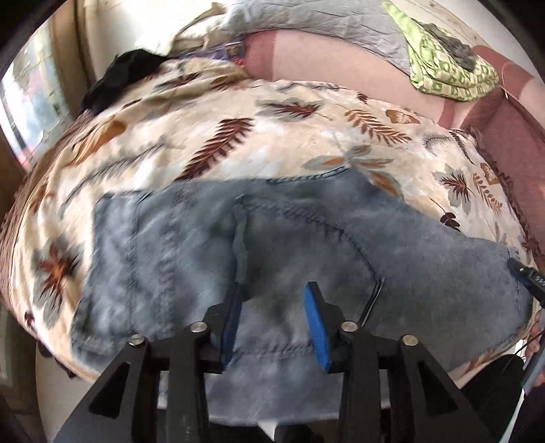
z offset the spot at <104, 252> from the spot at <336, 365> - 0.08 m
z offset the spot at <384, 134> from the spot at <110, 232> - 0.21 m
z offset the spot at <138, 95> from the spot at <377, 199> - 0.19 m
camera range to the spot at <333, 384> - 0.12 m
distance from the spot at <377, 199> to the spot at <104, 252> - 0.28 m
